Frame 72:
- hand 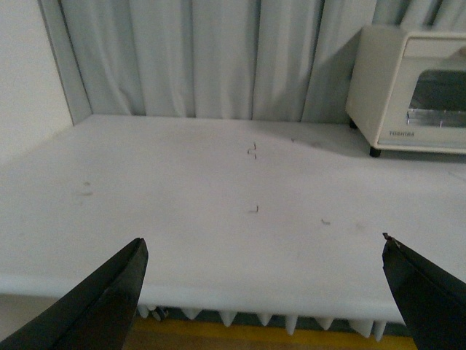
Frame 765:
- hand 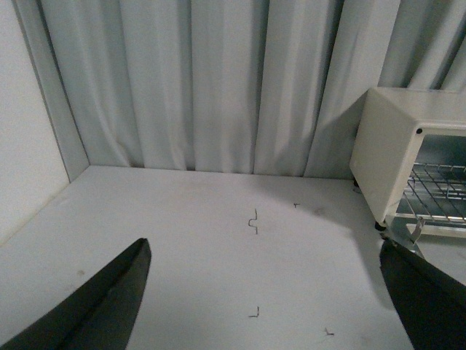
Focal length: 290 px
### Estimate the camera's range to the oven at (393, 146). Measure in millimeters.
435 millimetres.

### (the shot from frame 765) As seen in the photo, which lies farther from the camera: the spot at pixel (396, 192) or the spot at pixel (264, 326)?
The spot at pixel (396, 192).

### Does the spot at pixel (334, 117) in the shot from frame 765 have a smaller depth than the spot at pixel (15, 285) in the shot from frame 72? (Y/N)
N.

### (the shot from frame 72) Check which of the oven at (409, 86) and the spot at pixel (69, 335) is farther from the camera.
The oven at (409, 86).

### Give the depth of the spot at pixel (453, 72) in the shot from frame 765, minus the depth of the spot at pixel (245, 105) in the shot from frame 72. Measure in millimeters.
-169 millimetres.

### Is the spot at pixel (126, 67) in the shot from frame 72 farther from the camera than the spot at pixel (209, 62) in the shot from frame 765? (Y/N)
Y.

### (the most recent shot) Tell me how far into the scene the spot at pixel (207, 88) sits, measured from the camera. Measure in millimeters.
544 millimetres.

